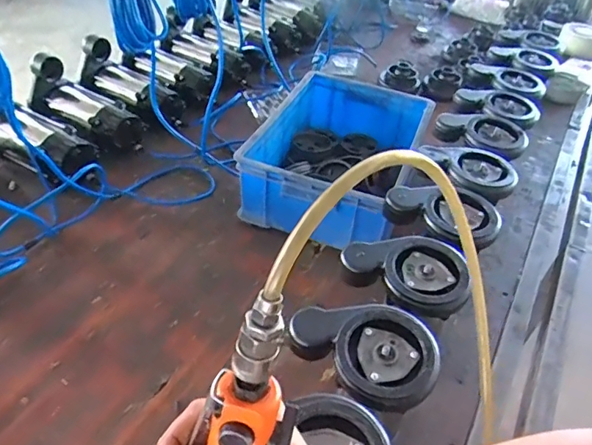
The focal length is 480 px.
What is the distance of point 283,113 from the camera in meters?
1.026

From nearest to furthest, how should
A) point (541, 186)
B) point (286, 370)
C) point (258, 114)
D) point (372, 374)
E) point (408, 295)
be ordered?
point (372, 374), point (408, 295), point (286, 370), point (541, 186), point (258, 114)

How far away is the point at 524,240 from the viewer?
3.171ft

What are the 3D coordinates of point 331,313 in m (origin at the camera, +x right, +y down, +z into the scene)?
(0.042, 0.106, 0.558)

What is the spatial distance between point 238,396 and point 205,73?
1103 mm

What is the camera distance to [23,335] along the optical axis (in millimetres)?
725

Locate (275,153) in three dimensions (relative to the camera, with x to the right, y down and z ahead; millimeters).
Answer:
(-40, -140, 987)

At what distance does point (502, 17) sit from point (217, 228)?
1.652m

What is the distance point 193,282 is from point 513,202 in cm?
71.5

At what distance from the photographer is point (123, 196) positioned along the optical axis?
0.953 meters

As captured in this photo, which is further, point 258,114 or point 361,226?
point 258,114

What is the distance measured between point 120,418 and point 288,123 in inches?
25.82

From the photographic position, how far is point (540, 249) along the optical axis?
0.955 metres

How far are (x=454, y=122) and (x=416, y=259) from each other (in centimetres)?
39.5

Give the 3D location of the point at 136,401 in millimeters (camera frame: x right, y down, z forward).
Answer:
(-204, 230, 633)

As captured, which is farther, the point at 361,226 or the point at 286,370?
the point at 361,226

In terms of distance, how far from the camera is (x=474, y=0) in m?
1.974

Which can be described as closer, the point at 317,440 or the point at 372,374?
the point at 317,440

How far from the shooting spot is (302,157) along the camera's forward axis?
3.357 feet

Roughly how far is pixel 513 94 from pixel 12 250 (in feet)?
3.321

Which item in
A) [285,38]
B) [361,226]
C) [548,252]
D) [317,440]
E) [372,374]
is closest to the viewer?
[317,440]

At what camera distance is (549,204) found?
1.075 meters

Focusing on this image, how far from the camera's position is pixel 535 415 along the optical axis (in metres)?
0.671
